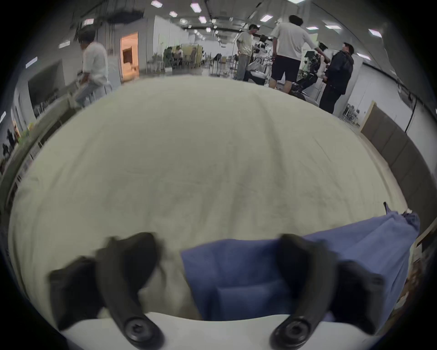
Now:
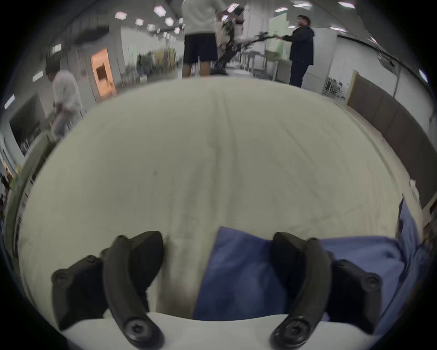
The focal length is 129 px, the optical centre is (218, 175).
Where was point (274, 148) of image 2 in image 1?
[307, 150]
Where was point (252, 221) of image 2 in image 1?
[301, 186]
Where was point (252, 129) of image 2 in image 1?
[292, 134]
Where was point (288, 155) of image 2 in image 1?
[315, 156]
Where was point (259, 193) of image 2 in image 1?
[302, 173]
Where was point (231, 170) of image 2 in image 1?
[284, 156]
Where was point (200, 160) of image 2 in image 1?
[264, 145]
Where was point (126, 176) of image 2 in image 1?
[204, 143]
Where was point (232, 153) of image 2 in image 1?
[283, 146]
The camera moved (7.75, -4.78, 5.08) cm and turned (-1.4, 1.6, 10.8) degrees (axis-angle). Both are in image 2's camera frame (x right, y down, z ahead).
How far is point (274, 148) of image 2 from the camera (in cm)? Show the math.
Match in image 1: (307, 150)
Lens distortion: too large to triangulate
Estimated depth ~ 15.9 cm
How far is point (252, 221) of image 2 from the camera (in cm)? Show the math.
Match in image 1: (301, 186)
Lens distortion: too large to triangulate
Estimated depth ~ 10.2 cm
